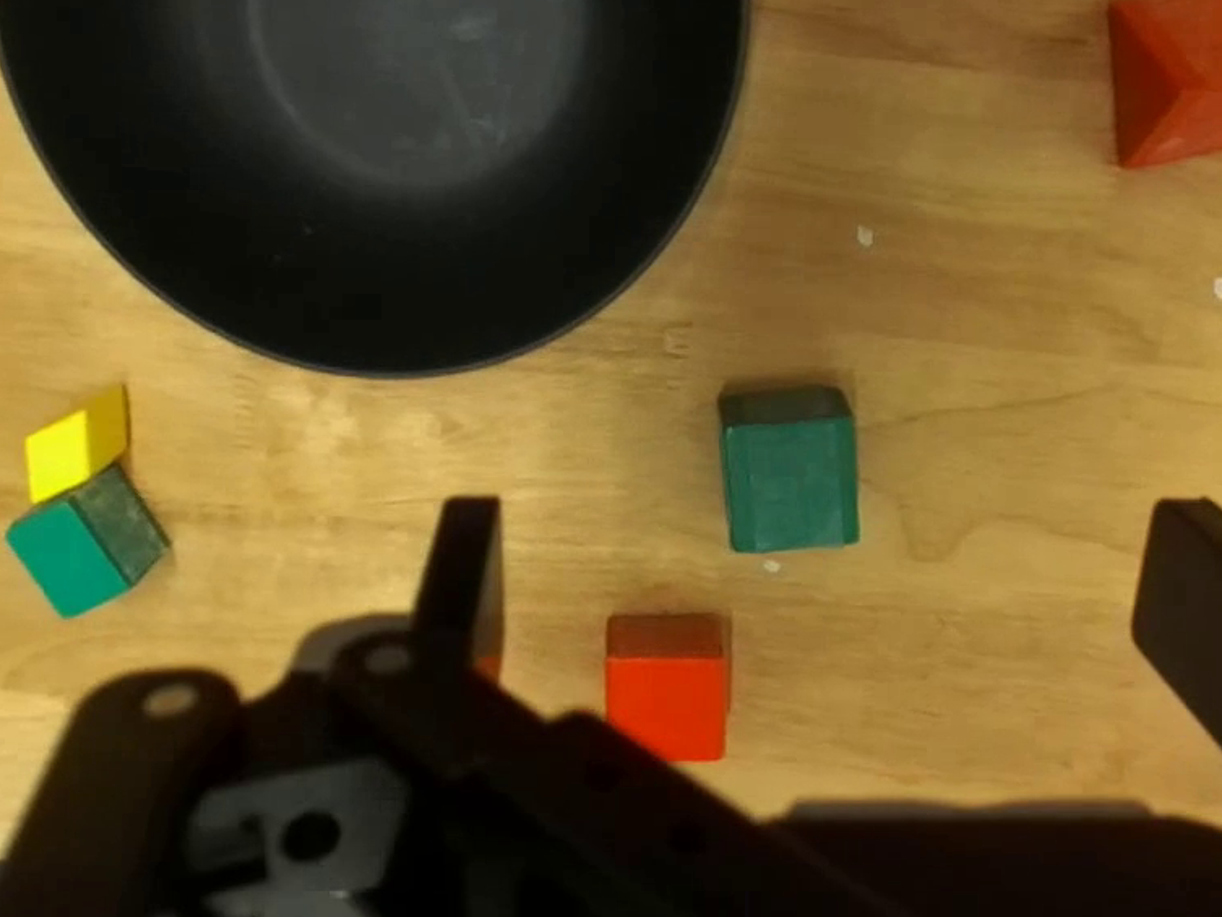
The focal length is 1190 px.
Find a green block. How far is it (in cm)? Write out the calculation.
Location: (791, 466)
Edges: (783, 390), (796, 547)
Span in pixels = √((796 − 783)² + (547 − 390)²) = 158 px
Actual span ≈ 4.6 cm
Depth = focal length × actual span ÷ span in pixels = 1190 × 4.6 ÷ 158 = 34.6 cm
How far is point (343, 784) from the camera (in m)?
0.111
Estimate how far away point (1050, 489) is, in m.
0.368
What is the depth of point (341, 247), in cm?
33.1
